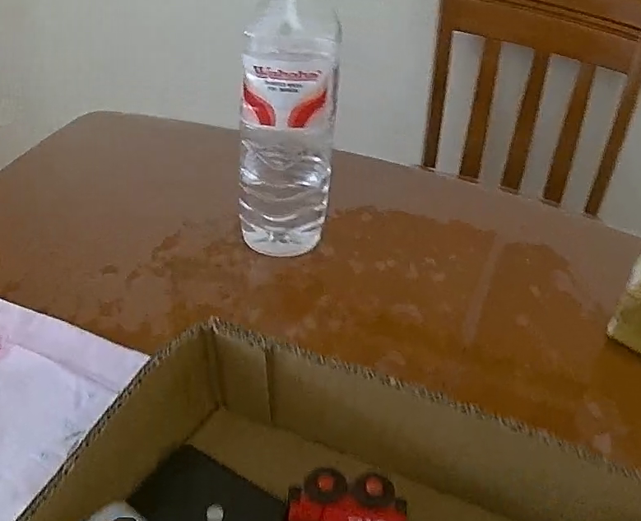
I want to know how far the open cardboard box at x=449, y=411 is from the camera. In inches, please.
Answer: 9.9 inches.
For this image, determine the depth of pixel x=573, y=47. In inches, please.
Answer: 37.2 inches.
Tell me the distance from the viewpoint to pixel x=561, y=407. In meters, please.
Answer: 0.341 meters.
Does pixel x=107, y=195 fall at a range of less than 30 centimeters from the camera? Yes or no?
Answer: No.
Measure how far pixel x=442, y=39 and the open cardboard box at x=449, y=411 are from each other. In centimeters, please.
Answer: 91.9 centimeters.
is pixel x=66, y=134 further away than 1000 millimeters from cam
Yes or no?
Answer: No.
